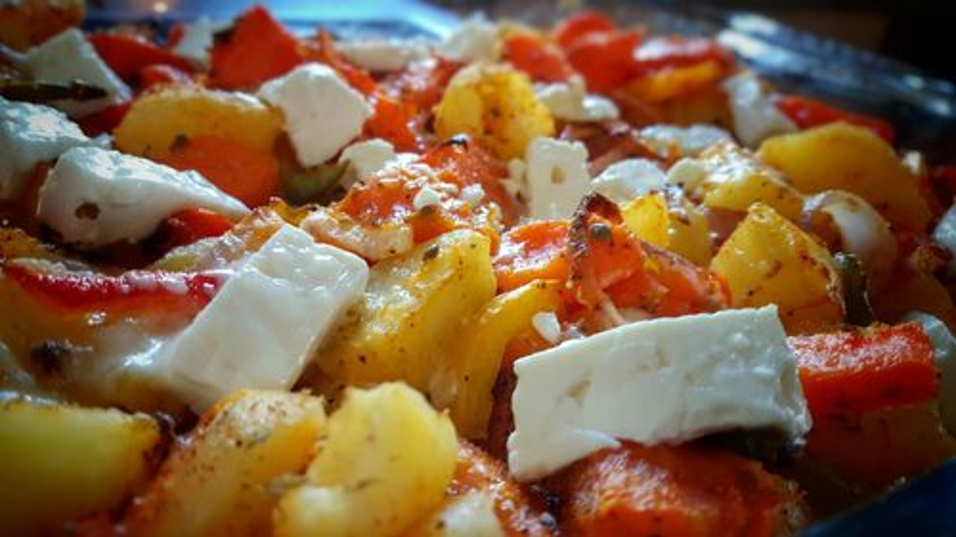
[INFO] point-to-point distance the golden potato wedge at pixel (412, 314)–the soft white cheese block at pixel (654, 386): 3.0 centimeters
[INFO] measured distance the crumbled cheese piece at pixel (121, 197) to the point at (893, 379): 10.1 centimeters
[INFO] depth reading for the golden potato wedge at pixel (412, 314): 17.9 centimeters
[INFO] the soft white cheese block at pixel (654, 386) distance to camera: 17.1 centimeters
